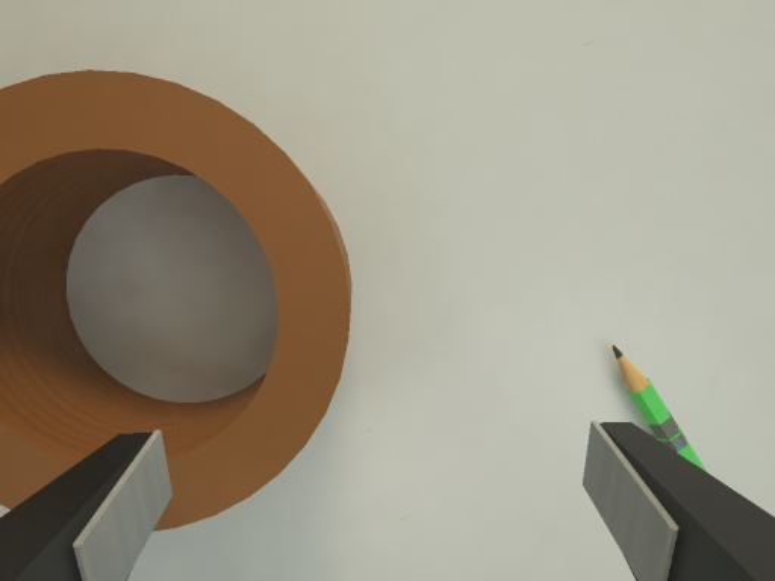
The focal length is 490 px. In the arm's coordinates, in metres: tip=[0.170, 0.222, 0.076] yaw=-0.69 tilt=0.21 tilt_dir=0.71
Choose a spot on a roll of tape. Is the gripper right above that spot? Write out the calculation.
Roll of tape: at (41, 345)
Spot straight below the gripper: (370, 377)
Gap right in the picture: about -0.096 m
Gap up in the picture: about 0.019 m
Picture right, in the arm's axes = (cos(yaw), sin(yaw)) = (cos(-0.69), sin(-0.69)) = (0.771, -0.637)
Picture up, in the arm's axes = (-sin(yaw), cos(yaw)) = (0.637, 0.771)
Move = gap right * picture right + gap up * picture up = -0.096 * (0.771, -0.637) + 0.019 * (0.637, 0.771) = (-0.062, 0.076) m
Goal = tip + move = (0.170, 0.222) + (-0.062, 0.076) = (0.108, 0.298) m
Length of the move = sqrt((-0.062)^2 + 0.076^2) = 0.098 m
Lined up (within 0.02 m)? 0.098 >= 0.02, so no
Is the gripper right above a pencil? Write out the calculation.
Pencil: at (654, 409)
Spot straight below the gripper: (370, 377)
Gap right in the picture: about 0.097 m
Gap up in the picture: about -0.012 m
Picture right, in the arm's axes = (cos(yaw), sin(yaw)) = (cos(-0.69), sin(-0.69)) = (0.771, -0.637)
Picture up, in the arm's axes = (-sin(yaw), cos(yaw)) = (0.637, 0.771)
Move = gap right * picture right + gap up * picture up = 0.097 * (0.771, -0.637) + (-0.012) * (0.637, 0.771) = (0.067, -0.071) m
Goal = tip + move = (0.170, 0.222) + (0.067, -0.071) = (0.237, 0.151) m
Length of the move = sqrt(0.067^2 + (-0.071)^2) = 0.098 m
Lined up (within 0.02 m)? 0.098 >= 0.02, so no
